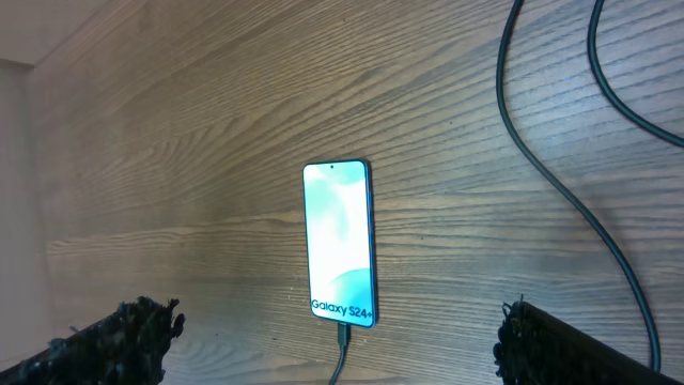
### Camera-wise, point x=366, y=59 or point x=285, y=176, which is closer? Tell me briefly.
Point x=366, y=59, I think.

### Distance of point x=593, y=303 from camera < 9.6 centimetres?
no

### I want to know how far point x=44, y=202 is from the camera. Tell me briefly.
Around 76.4 centimetres.

